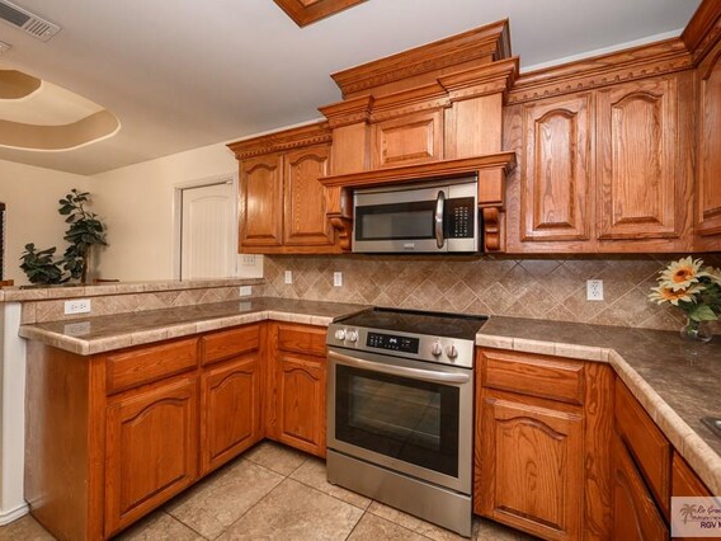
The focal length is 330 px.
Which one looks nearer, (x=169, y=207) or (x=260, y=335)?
(x=260, y=335)

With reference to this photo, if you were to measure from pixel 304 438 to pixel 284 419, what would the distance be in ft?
0.57

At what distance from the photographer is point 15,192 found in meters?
4.15

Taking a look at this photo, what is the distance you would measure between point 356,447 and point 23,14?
2.74 metres

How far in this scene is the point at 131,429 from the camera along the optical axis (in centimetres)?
147

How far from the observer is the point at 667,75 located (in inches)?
59.1

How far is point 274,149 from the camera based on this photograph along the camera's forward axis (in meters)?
2.53

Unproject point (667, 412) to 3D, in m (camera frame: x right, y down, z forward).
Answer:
(0.75, 0.35, 0.82)

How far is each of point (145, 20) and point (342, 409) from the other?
7.38ft

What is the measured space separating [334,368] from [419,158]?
1.29 metres

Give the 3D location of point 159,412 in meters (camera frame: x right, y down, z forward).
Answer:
(-0.96, 0.68, 1.58)

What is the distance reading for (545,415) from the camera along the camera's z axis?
1443mm

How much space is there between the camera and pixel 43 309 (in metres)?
1.65

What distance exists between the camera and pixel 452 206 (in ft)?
5.85

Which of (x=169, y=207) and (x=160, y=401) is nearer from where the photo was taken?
(x=160, y=401)

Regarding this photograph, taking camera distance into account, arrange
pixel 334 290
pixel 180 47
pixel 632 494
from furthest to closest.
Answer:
pixel 334 290 → pixel 180 47 → pixel 632 494

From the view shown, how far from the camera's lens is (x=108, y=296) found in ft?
6.24

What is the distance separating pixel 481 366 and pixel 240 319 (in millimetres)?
1362

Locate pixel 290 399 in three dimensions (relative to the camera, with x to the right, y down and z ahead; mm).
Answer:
(-451, 821, 2110)

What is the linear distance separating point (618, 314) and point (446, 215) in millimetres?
1079

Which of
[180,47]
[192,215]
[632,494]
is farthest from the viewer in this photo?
[192,215]

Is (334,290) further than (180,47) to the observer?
Yes

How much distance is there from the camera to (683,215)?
148 cm
